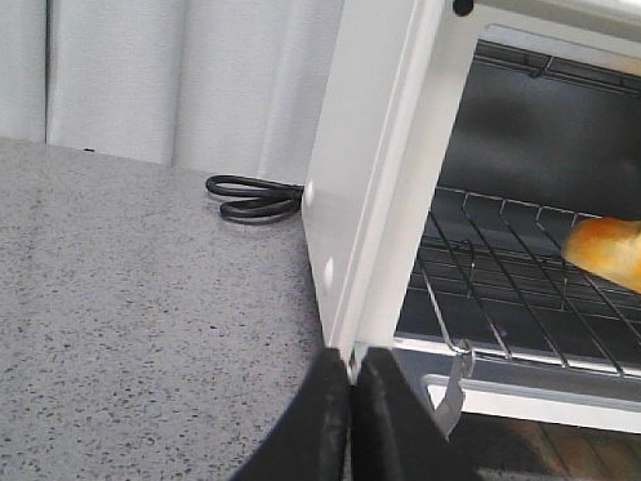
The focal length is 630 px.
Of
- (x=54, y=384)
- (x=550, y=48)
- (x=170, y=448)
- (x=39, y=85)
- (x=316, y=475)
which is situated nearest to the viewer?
(x=316, y=475)

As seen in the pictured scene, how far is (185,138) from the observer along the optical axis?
23.88 inches

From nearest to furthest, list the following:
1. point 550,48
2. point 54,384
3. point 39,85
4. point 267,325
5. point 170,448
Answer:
point 550,48 < point 170,448 < point 54,384 < point 267,325 < point 39,85

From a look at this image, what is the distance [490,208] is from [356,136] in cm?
23.7

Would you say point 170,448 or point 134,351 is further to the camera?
point 134,351

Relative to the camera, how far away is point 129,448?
261 mm

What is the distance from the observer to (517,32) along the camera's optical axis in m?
0.226

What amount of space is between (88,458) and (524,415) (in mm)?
172

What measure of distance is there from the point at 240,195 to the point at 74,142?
0.554 feet

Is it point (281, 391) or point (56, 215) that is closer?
point (281, 391)

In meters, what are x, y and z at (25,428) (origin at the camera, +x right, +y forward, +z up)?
(-0.115, 0.261, -0.073)

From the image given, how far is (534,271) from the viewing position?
472 mm

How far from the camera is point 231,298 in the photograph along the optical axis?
0.388m

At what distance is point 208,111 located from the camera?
1.959ft

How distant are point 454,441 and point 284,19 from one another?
1.310 feet

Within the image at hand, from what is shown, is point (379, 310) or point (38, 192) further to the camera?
point (38, 192)

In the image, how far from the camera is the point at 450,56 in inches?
8.94

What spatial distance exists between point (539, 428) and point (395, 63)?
0.196m

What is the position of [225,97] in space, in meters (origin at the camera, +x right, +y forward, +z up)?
(-0.089, 0.593, 0.133)

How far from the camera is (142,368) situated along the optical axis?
30.9 cm

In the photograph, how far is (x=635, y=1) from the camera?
226 mm

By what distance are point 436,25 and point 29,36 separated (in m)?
0.441

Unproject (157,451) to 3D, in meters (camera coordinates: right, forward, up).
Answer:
(-0.064, 0.263, -0.084)
